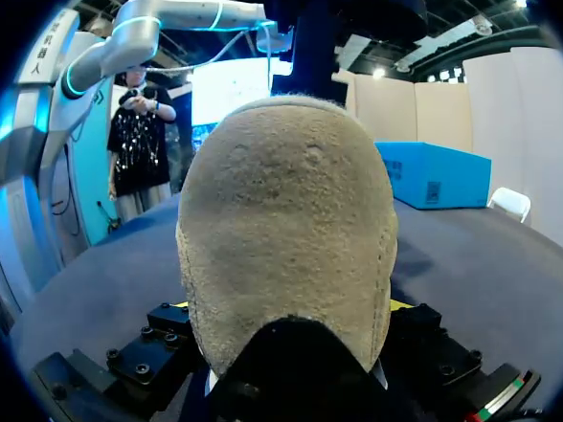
1. Which sits in front relative to the camera, the point at 203,128 or the point at 367,185? Tell me briefly.
The point at 367,185, it seems.
2. How far apart are the point at 141,273 and the point at 367,185 in real space, point to point in inches? Tell me briefly.
9.5 inches or so.
3. Okay, the point at 424,143 versus the point at 141,273: which one's closer to the camera? Answer in a sentence.
The point at 141,273 is closer.
4. Tell me the distance from the viewpoint to the point at 426,295. [inches] Tell me briefly.
Depth: 5.1 inches.
5. Tell me which of the point at 383,132 and the point at 136,231 sits nearer to the lens. Tell me briefly.
The point at 136,231, it seems.
6. Report the point-to-point distance between the point at 424,143 and the point at 383,132. [inches] Answer in a sentence.
I'd say 85.3 inches.
